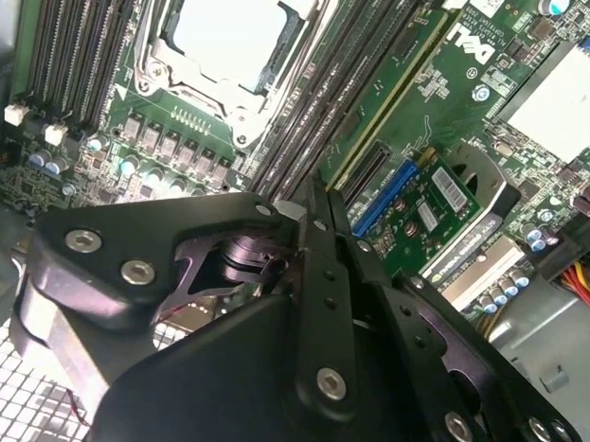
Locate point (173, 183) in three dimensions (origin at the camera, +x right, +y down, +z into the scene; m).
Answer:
(-0.070, -0.022, 0.216)

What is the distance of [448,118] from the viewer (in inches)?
7.65

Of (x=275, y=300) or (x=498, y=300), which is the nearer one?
(x=275, y=300)

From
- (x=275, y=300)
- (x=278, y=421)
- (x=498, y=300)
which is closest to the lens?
(x=278, y=421)

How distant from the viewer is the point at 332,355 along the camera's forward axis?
0.235 ft

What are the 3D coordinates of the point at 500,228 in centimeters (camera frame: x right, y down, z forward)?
(12.6, 0.5, 22.9)

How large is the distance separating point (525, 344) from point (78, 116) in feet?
0.966

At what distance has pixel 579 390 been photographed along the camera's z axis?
0.646 ft

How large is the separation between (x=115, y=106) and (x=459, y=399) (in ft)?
0.664

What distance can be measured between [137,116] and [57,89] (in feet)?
0.135

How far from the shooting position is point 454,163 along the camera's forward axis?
0.177 m

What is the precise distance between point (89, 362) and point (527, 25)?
211mm

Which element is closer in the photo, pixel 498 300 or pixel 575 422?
pixel 575 422

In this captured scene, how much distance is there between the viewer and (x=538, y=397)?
0.305 feet

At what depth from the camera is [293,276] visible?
0.099m

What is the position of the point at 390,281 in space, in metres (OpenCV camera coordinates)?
(0.031, 0.019, 0.121)

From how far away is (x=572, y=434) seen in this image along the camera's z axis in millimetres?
86

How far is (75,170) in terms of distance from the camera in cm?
21.8

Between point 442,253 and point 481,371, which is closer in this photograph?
point 481,371

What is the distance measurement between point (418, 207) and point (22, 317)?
15.8 cm

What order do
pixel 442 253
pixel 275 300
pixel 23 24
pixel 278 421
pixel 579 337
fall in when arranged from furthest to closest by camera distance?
pixel 579 337 > pixel 23 24 > pixel 442 253 > pixel 275 300 > pixel 278 421

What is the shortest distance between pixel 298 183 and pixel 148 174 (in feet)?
0.284

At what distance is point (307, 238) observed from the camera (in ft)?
0.378
